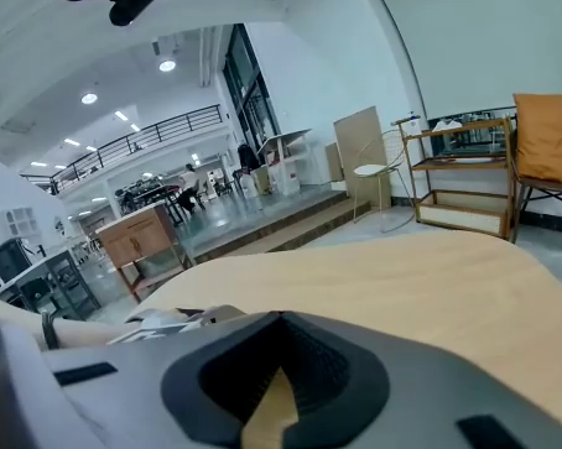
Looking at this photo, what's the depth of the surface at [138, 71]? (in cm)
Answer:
420.6 cm
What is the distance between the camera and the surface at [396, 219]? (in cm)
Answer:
148.6 cm
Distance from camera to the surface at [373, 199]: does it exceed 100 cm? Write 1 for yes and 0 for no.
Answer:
1
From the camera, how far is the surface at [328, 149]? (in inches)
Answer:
89.2 in
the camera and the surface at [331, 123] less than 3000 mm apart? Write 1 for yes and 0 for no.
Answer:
1
